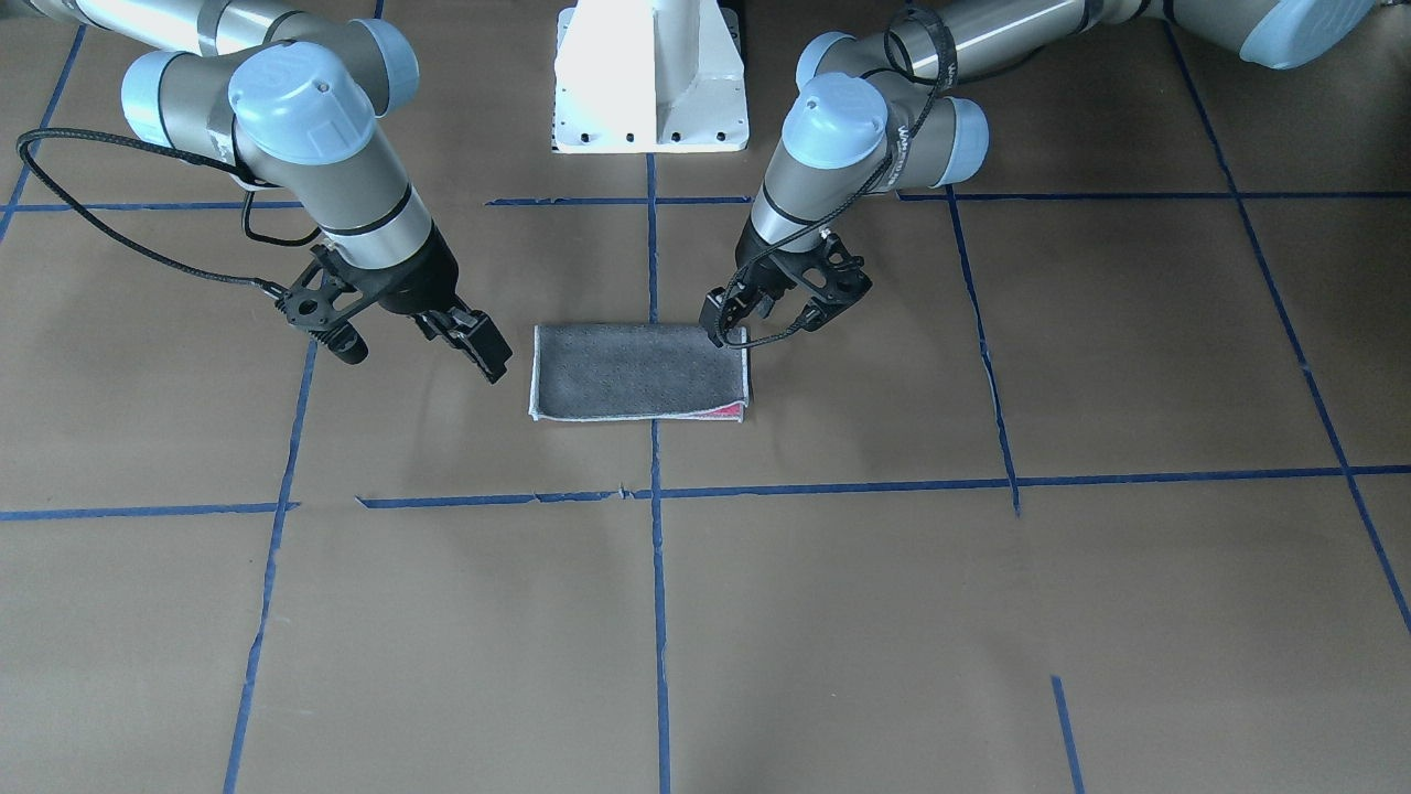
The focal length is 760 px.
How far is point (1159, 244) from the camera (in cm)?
101.1
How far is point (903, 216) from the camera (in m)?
1.01
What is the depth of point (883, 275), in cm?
96.8
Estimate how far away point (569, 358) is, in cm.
88.6
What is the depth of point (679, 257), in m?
0.96
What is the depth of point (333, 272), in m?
0.59
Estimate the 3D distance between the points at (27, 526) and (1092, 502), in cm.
114.0
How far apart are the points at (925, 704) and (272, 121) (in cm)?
73.6
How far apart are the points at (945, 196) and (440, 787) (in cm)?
90.4
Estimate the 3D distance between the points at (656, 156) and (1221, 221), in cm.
76.5
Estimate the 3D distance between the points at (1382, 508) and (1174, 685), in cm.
34.4
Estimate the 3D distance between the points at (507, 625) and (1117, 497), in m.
0.68
